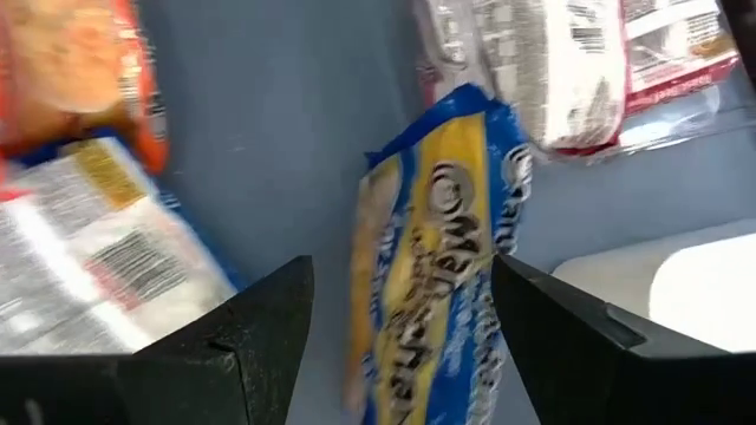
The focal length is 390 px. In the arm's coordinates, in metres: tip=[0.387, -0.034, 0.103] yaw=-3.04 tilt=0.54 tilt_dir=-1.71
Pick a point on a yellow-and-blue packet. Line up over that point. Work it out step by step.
Yellow-and-blue packet: at (437, 283)
Spot straight below the gripper: (386, 277)
Offset right in the picture ≈ 0.013 m
Offset up in the picture ≈ -0.002 m
Picture right, in the arm's axes = (cos(yaw), sin(yaw)) = (cos(-3.04), sin(-3.04)) = (-0.995, -0.101)
Picture up, in the arm's axes = (-sin(yaw), cos(yaw)) = (0.101, -0.995)
Move = offset right × picture right + offset up × picture up = 0.013 × (-0.995, -0.101) + (-0.002) × (0.101, -0.995) = (-0.013, 0.001) m
New position = tip + move = (0.387, -0.034) + (-0.013, 0.001) = (0.374, -0.033) m
Distance to move = √((-0.013)² + 0.001²) = 0.013 m
Lined up before moving (within 0.02 m)? 0.013 < 0.02, so yes
